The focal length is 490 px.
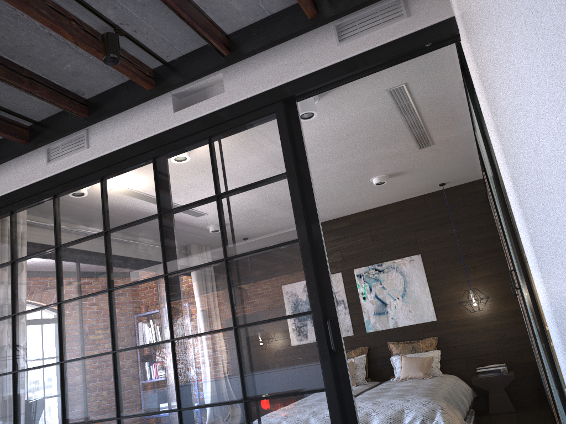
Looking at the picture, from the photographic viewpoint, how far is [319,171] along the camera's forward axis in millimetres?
5033

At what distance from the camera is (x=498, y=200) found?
3.13 m

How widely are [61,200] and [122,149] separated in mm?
607

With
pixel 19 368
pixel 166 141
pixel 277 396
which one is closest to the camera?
pixel 277 396

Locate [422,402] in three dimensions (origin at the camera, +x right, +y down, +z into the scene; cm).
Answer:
(123, 165, 432)

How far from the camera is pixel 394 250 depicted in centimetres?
657

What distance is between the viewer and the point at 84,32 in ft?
7.87

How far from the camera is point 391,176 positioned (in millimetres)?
5583

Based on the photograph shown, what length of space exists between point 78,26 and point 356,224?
16.5 ft

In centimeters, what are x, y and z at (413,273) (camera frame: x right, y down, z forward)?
(171, 76, 641)

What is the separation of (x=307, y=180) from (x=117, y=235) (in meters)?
1.30

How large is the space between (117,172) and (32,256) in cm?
88

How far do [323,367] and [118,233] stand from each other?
61.2 inches

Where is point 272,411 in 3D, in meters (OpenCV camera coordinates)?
(-0.05, 0.98, 2.45)

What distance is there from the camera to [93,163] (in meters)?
3.26

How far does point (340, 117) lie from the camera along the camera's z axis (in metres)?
3.91

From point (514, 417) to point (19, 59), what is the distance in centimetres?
536

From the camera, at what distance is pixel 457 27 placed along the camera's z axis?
239cm

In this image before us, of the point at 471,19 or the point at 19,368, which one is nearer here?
the point at 471,19

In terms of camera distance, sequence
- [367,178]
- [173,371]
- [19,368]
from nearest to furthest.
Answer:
[173,371], [19,368], [367,178]

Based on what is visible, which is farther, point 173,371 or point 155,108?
point 155,108

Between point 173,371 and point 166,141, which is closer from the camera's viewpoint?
point 173,371

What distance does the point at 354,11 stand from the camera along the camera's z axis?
243 cm
